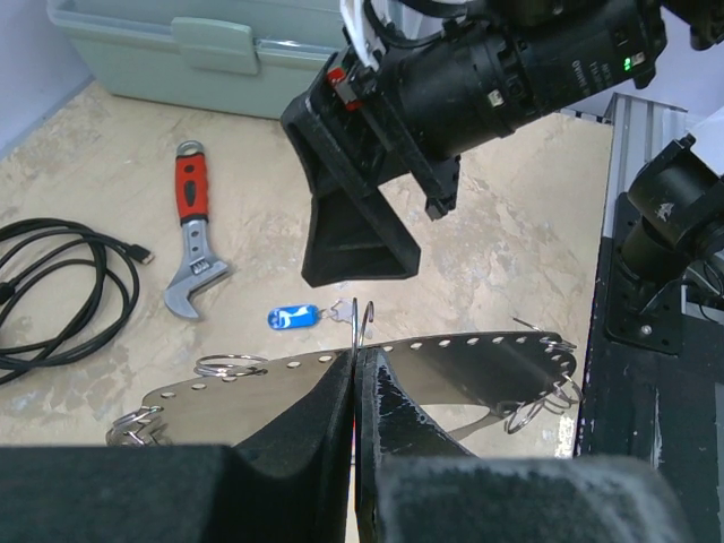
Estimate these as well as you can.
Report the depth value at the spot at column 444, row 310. ~48.0 centimetres
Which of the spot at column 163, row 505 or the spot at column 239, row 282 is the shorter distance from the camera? the spot at column 163, row 505
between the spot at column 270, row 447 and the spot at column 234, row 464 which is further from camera the spot at column 270, row 447
